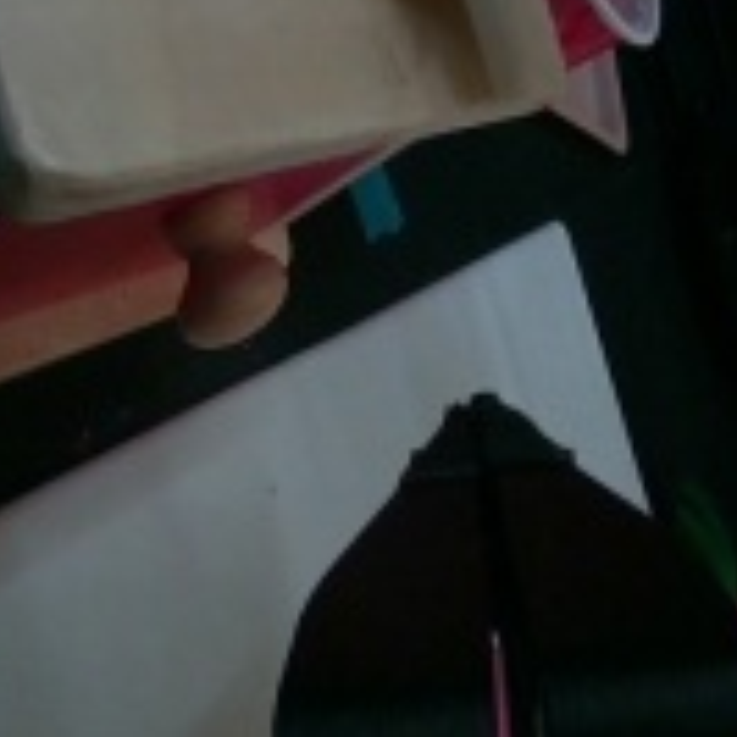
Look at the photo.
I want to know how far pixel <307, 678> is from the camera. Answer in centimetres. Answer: ~8.0 cm
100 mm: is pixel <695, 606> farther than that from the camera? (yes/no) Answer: no
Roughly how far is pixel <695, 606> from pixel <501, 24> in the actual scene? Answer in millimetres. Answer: ~123 mm
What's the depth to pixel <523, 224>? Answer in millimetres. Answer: ~367 mm
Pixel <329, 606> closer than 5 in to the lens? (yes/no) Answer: yes
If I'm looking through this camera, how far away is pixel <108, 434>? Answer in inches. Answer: ~8.2 in
